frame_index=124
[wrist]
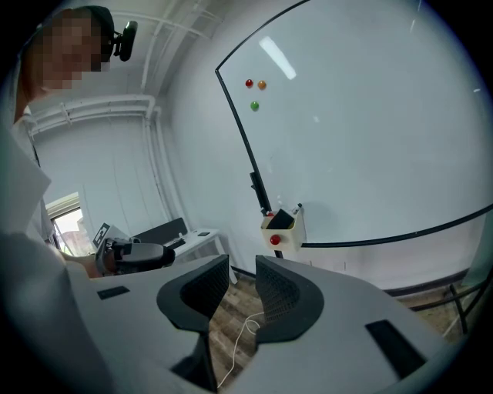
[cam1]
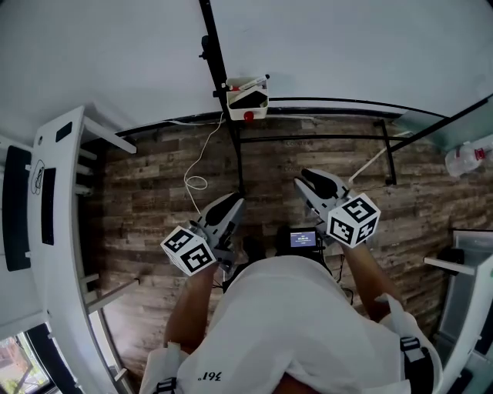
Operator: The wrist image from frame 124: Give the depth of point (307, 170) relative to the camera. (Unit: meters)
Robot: roughly 0.317 m
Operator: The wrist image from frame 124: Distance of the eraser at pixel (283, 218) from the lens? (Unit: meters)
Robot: roughly 0.326 m
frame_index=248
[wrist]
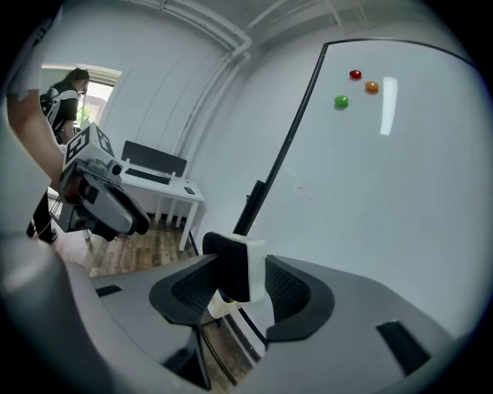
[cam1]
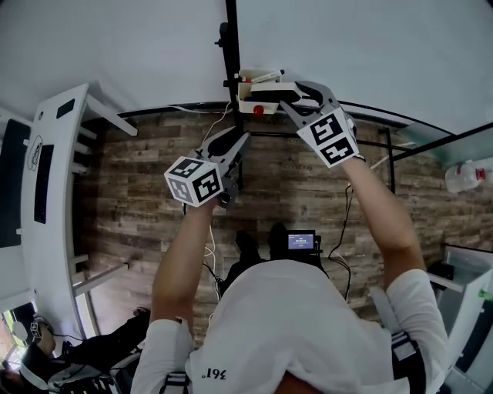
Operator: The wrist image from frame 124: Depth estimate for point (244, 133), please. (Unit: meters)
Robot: roughly 0.421 m
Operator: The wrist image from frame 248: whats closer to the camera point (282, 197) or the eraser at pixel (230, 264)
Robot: the eraser at pixel (230, 264)
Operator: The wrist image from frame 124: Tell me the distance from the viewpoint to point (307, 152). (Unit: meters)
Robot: roughly 0.300 m
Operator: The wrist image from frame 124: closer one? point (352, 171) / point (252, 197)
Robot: point (352, 171)
